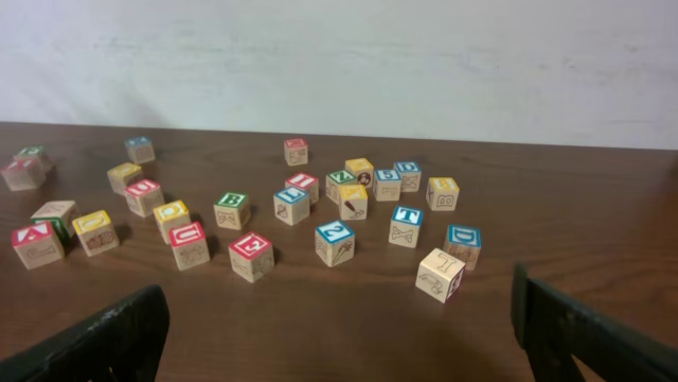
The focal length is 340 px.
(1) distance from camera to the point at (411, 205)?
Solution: 43.6 cm.
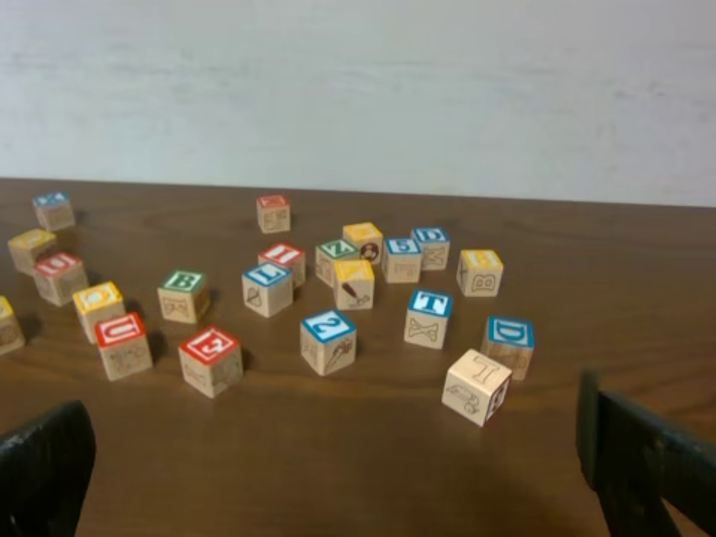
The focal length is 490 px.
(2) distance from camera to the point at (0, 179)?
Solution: 60.3 cm.
